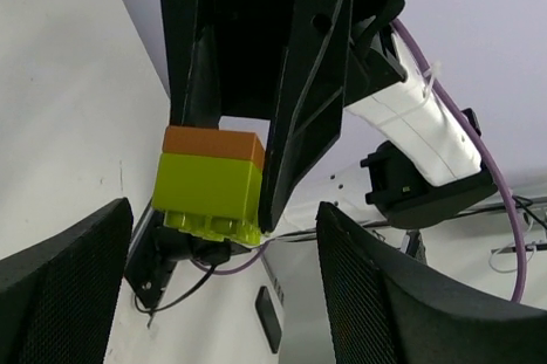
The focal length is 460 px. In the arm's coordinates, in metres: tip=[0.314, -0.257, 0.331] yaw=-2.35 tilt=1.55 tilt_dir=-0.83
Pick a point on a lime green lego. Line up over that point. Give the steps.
Lime green lego: at (209, 196)
Going straight down, the gripper lands at: (221, 207)
Gap right in the picture ≈ -0.001 m
Gap up in the picture ≈ 0.004 m
Picture right, in the arm's axes = (cos(yaw), sin(yaw)) = (cos(-2.35), sin(-2.35)) = (-0.703, -0.711)
Picture up, in the arm's axes = (-sin(yaw), cos(yaw)) = (0.711, -0.703)
Move = gap right * picture right + gap up * picture up = -0.001 * (-0.703, -0.711) + 0.004 * (0.711, -0.703) = (0.004, -0.002) m
New position = tip + move = (0.314, -0.257) + (0.004, -0.002) = (0.318, -0.259) m
Distance to move = sqrt(0.004^2 + (-0.002)^2) = 0.004 m
Lined up before moving (within 0.02 m)? 0.004 < 0.02, so yes
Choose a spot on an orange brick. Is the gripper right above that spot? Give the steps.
Orange brick: at (187, 141)
Going straight down, the gripper lands at: (221, 207)
Gap right in the picture ≈ -0.012 m
Gap up in the picture ≈ 0.022 m
Picture right, in the arm's axes = (cos(yaw), sin(yaw)) = (cos(-2.35), sin(-2.35)) = (-0.703, -0.711)
Picture up, in the arm's axes = (-sin(yaw), cos(yaw)) = (0.711, -0.703)
Move = gap right * picture right + gap up * picture up = -0.012 * (-0.703, -0.711) + 0.022 * (0.711, -0.703) = (0.024, -0.007) m
New position = tip + move = (0.314, -0.257) + (0.024, -0.007) = (0.338, -0.264) m
Distance to move = sqrt(0.024^2 + (-0.007)^2) = 0.025 m
Lined up (within 0.02 m)? 0.025 >= 0.02, so no
